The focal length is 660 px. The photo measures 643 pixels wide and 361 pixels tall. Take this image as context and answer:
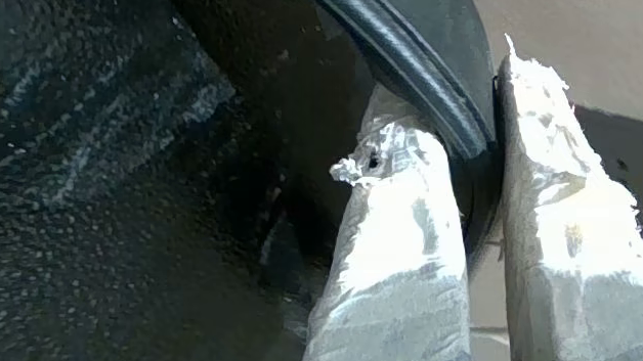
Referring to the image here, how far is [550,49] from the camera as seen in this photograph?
358mm

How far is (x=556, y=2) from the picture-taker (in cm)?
33.2

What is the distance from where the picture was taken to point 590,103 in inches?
14.58

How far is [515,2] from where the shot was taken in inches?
13.73

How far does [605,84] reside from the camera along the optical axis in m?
0.353

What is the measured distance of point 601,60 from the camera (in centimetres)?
34.3
